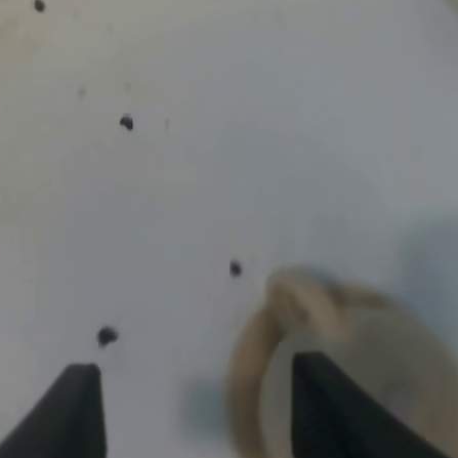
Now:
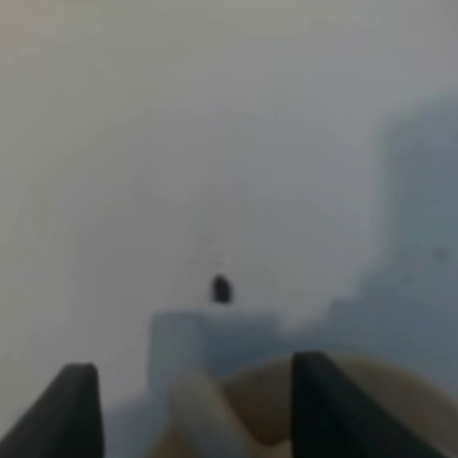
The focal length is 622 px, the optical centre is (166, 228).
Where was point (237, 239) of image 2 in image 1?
[229, 234]
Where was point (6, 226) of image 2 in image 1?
[115, 258]
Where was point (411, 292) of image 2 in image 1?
[325, 236]
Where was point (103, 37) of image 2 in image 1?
[136, 158]
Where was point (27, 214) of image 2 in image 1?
[123, 250]
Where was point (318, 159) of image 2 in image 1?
[256, 185]
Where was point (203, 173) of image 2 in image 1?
[202, 207]
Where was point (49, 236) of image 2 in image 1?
[137, 257]
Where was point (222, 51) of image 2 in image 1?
[194, 149]
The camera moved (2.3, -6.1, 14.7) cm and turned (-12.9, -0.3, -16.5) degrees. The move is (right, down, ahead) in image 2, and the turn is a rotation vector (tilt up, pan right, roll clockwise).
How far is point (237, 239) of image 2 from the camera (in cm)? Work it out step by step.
Match in image 1: (229, 234)
Lens distortion: small
Without the rotation = (229, 234) rotated by (12.9, 0.3, 16.5) degrees = (250, 113)
Parallax in y = 113 - 239 = -126 px
Pixels from centre = 113 - 228 = -115 px
Depth = (focal length * move down - pixels from centre * move ahead) / parallax = (622 * (-6.1) - (-115) * 14.7) / (-126) = (-3794.2 - (-1690.5)) / (-126) = -2103.7 / (-126) = 16.7 cm
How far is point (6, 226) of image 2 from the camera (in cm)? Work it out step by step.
Match in image 1: (115, 258)
Lens distortion: small
Without the rotation = (115, 258) rotated by (12.9, 0.3, 16.5) degrees = (131, 103)
Parallax in x = 131 - 6 = 125 px
Pixels from centre = 131 - 166 = -35 px
Depth = (focal length * move right - pixels from centre * move ahead) / parallax = (622 * 2.3 - (-35) * 14.7) / 125 = (1430.6 - (-514.5)) / 125 = 1945.1 / 125 = 15.6 cm
